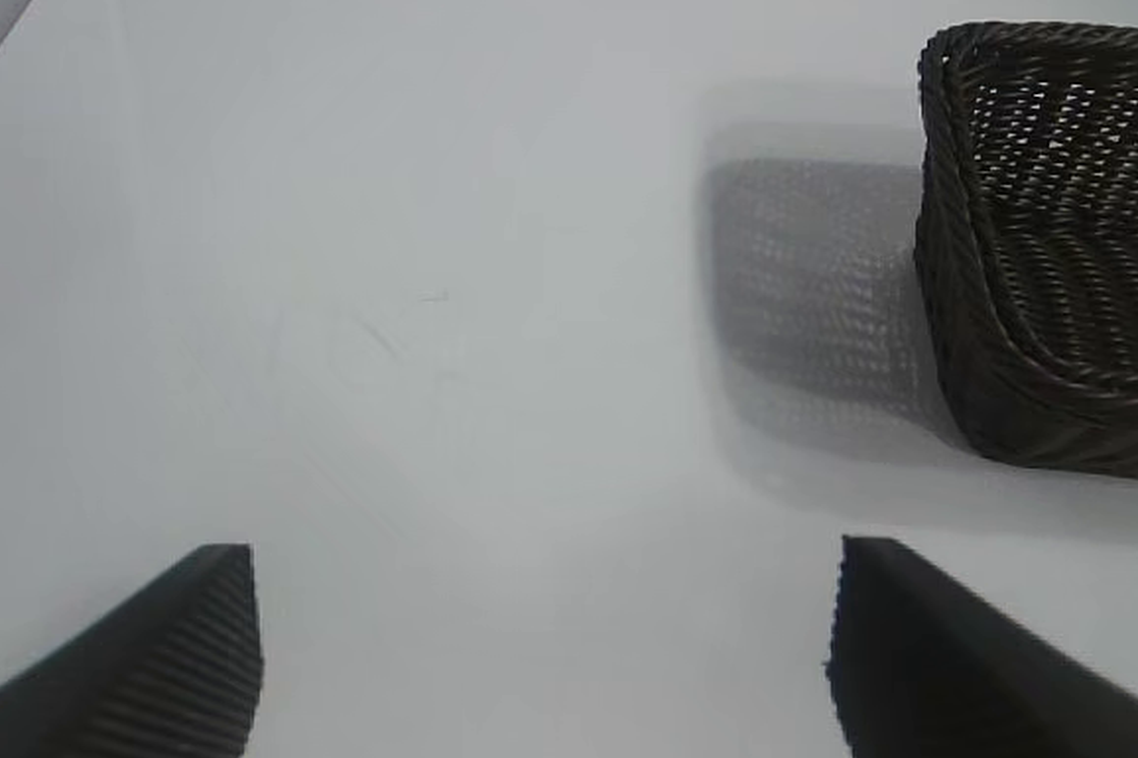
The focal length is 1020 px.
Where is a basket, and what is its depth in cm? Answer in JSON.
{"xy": [1044, 231], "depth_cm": 49.3}
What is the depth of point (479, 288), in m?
0.465
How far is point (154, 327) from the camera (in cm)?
43.9
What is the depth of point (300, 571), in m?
0.374
